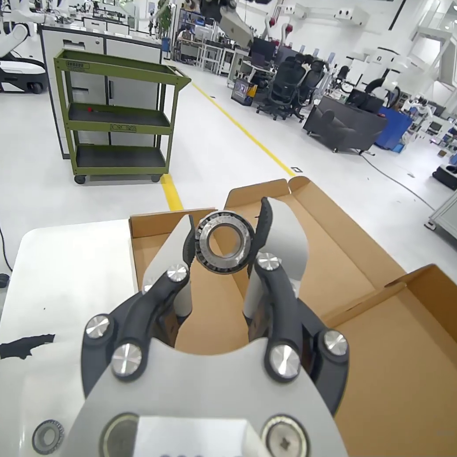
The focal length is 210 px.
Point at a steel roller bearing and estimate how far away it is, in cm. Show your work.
Position in the image: (227, 264)
Endpoints: (220, 273), (227, 211)
Size in the image = √((227 − 220)² + (273 − 211)²) = 62 px
Real size ≈ 3.5 cm
Distance = focal length × real size / size in the image = 210 × 3.5 / 62 = 11.9 cm
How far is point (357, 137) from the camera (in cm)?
296.5
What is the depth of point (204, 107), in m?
3.243
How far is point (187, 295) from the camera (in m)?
0.089
